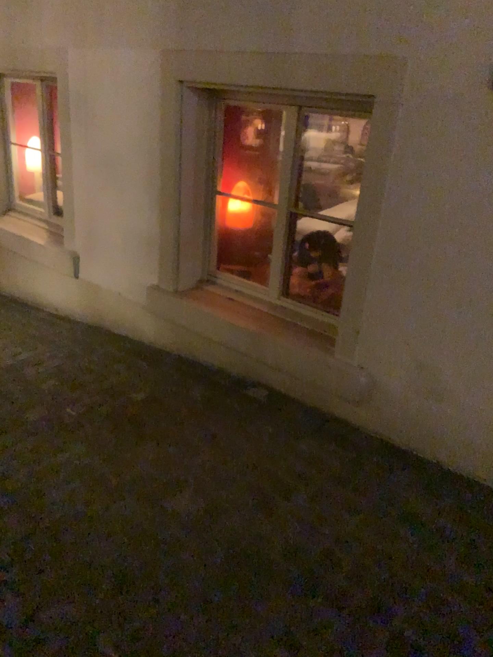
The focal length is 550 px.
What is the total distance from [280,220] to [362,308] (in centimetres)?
70

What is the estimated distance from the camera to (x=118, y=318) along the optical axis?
333 cm

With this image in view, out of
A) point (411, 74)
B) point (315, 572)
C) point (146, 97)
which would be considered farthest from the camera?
point (146, 97)

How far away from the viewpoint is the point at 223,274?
3070 mm

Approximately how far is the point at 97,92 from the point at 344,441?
7.27 ft

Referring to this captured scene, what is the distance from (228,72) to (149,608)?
205cm

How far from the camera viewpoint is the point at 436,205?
1.91m

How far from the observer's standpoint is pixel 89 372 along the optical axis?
2.83 metres

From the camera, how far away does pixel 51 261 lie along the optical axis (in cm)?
372

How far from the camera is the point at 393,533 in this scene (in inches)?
70.3

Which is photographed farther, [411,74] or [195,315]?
[195,315]

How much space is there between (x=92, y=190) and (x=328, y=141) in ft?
4.93

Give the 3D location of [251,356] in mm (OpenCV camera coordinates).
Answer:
(30, 171, 2646)

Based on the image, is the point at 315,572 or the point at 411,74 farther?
the point at 411,74

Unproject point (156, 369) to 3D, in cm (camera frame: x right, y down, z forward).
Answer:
(-46, 25, 286)

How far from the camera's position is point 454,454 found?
6.84 ft

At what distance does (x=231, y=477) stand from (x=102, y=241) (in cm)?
180

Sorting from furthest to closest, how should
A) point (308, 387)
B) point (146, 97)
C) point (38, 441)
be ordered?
point (146, 97) → point (308, 387) → point (38, 441)

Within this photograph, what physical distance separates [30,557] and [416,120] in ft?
6.19

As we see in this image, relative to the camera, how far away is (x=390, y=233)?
206 centimetres

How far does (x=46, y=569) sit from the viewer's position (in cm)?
162

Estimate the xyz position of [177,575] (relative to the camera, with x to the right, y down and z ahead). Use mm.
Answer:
(-202, 750, 1621)

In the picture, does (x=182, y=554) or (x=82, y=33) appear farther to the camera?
(x=82, y=33)
